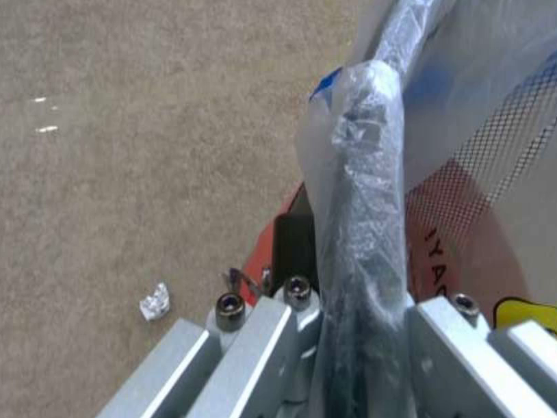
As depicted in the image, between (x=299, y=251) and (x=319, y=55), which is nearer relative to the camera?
(x=299, y=251)

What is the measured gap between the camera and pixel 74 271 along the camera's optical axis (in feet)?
1.271

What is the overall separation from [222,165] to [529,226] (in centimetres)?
35.9

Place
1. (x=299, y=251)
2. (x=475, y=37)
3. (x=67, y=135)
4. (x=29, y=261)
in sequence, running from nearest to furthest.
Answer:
(x=299, y=251) → (x=475, y=37) → (x=29, y=261) → (x=67, y=135)

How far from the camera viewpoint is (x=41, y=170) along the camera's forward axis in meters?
0.423

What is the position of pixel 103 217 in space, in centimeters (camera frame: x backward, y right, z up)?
(-41.4, -21.1, -0.8)

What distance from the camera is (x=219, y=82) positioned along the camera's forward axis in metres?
0.517

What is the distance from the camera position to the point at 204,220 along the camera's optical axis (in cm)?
43.5

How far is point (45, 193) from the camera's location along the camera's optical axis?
1.358 feet

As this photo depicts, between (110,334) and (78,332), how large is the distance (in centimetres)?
3.3

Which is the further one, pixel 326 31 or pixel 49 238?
pixel 326 31

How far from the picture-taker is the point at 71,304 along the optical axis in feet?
1.231

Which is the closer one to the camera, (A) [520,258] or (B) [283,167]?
(A) [520,258]

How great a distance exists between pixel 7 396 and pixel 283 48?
49.2 centimetres

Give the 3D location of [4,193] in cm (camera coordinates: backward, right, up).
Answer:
(-40.5, -32.2, 1.3)

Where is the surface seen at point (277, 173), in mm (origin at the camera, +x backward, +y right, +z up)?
(-477, 0, 38)

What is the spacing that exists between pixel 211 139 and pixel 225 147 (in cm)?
2.1

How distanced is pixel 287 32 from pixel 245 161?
0.216m

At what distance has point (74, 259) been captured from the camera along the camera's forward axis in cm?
39.2

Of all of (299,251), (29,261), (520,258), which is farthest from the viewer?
(29,261)

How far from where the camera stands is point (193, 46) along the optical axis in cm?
53.3

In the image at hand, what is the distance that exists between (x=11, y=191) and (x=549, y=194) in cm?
52.0

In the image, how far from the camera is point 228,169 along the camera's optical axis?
46.6 centimetres
